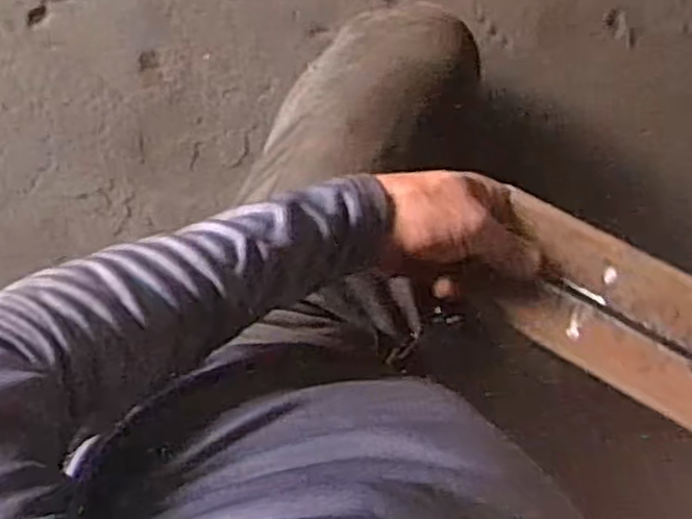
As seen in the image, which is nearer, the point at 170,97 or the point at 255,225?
the point at 255,225

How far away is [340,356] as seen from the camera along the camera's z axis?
1.766 ft

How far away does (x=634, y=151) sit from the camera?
985mm

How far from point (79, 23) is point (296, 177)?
330mm

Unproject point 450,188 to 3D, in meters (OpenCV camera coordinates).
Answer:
(0.065, -0.045, 0.482)

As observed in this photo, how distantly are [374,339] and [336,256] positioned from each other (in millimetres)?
103

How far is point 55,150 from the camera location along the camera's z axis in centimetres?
76.7

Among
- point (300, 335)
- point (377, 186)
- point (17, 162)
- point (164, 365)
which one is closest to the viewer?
point (164, 365)

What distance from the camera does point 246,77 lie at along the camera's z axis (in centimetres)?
79.2

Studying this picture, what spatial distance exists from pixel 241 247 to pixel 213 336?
0.05 metres

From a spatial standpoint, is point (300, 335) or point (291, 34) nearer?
point (300, 335)

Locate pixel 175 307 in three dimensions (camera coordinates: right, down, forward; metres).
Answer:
(-0.090, 0.025, 0.402)

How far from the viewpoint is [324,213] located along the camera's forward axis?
0.46 m

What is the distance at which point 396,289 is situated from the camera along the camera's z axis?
1.866 ft

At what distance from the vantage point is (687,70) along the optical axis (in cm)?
91.3

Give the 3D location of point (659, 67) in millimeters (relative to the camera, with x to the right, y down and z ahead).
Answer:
(369, -228, 925)

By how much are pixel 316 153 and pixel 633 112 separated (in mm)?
535

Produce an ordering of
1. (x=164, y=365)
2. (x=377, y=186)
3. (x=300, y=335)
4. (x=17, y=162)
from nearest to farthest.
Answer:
1. (x=164, y=365)
2. (x=377, y=186)
3. (x=300, y=335)
4. (x=17, y=162)

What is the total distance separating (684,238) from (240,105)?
0.59m

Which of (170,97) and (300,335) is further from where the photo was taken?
(170,97)

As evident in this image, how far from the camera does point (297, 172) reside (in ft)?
1.97

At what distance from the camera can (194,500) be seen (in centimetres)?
30.0

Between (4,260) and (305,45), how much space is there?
380 millimetres
